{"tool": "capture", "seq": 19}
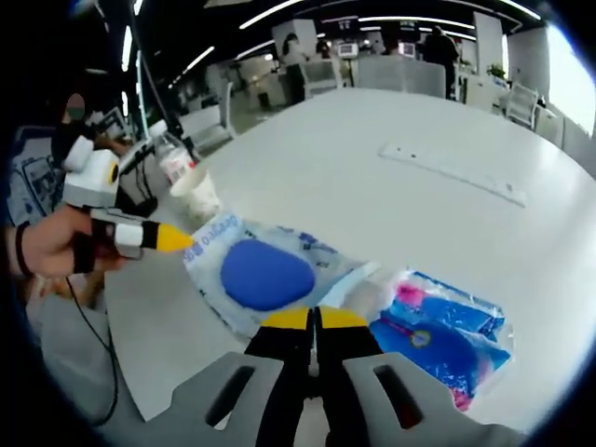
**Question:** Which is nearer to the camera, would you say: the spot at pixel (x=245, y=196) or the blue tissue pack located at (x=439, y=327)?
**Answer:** The blue tissue pack located at (x=439, y=327)

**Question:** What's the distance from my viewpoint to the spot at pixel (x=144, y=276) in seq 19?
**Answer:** 23.9 cm

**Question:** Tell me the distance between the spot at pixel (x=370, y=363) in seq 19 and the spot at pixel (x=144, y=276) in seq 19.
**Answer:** 35.9 cm

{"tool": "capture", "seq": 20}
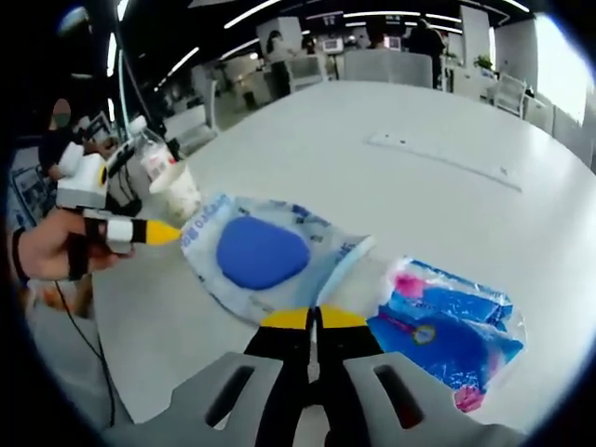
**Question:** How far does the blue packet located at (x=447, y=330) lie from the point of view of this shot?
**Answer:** 9.5 cm

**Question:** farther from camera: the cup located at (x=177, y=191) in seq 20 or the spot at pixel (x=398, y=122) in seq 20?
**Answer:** The spot at pixel (x=398, y=122) in seq 20

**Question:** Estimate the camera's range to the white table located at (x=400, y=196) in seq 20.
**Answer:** 21.5 cm

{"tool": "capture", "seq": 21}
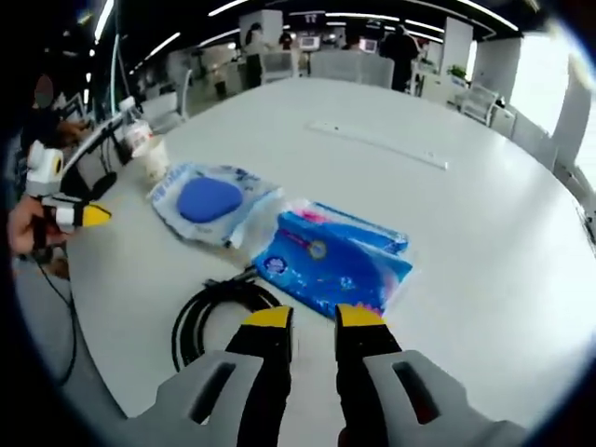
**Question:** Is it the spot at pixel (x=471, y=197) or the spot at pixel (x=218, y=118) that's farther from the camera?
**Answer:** The spot at pixel (x=218, y=118)

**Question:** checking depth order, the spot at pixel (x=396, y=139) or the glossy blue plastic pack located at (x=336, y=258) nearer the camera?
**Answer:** The glossy blue plastic pack located at (x=336, y=258)

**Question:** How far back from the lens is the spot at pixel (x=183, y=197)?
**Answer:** 24.3 cm

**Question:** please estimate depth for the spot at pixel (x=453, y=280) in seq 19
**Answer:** 15.2 cm

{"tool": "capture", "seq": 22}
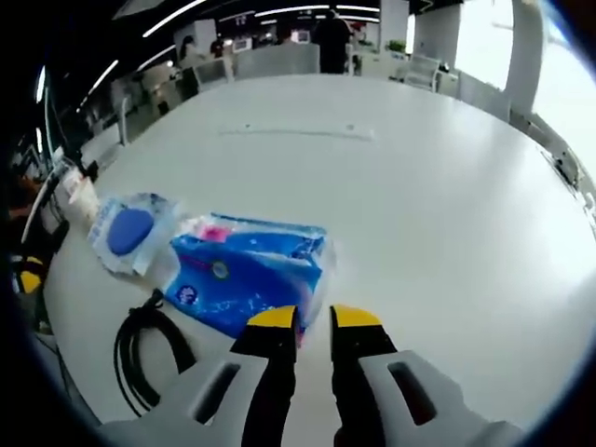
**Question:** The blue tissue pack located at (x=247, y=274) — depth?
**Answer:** 16.0 cm

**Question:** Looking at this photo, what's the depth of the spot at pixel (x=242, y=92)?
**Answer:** 64.2 cm

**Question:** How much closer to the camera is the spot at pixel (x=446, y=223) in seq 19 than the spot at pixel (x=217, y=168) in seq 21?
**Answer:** 10.0 cm

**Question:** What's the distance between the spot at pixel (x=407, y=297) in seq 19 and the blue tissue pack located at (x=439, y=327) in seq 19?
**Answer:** 4.9 cm

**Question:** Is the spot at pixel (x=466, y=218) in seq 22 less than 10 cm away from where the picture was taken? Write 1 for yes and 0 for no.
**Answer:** 0

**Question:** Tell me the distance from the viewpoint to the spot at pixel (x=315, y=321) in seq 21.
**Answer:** 15.1 cm

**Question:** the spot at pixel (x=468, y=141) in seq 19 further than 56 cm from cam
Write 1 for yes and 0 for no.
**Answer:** 0

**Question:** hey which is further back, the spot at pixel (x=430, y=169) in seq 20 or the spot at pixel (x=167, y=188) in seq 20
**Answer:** The spot at pixel (x=430, y=169) in seq 20

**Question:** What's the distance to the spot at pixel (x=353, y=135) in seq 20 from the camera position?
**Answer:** 33.9 cm

